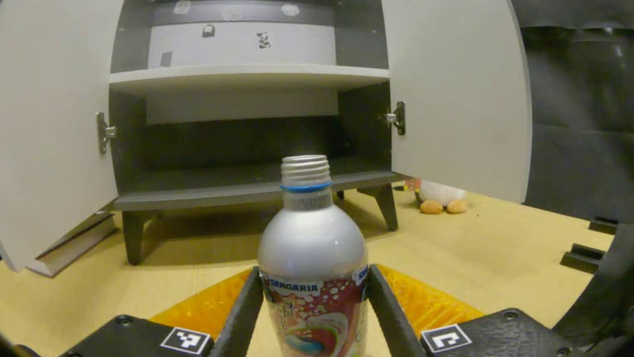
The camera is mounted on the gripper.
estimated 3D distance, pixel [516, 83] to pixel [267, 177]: 406 mm
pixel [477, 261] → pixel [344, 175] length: 274 mm
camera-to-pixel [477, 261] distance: 335 mm
